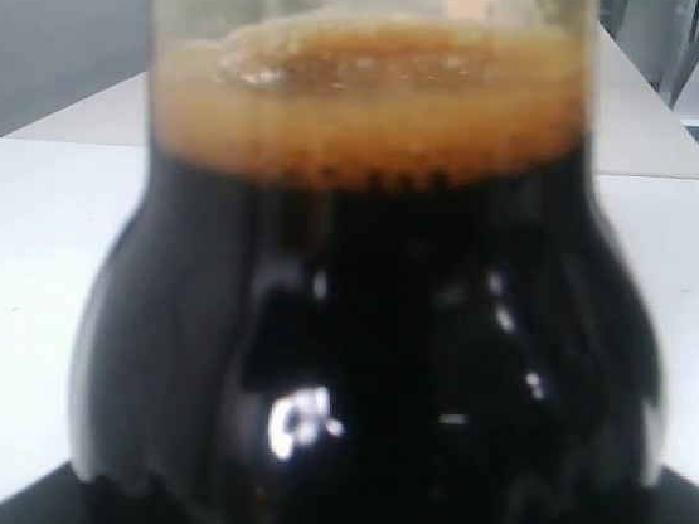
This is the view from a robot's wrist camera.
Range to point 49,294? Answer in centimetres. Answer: 38.3 cm
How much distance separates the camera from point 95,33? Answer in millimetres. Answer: 1040 mm
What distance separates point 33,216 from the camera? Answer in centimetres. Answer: 48.6 cm
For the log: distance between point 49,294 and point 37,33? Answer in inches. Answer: 30.6 in
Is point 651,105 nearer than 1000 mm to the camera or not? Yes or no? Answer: yes
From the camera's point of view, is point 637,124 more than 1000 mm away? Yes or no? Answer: no
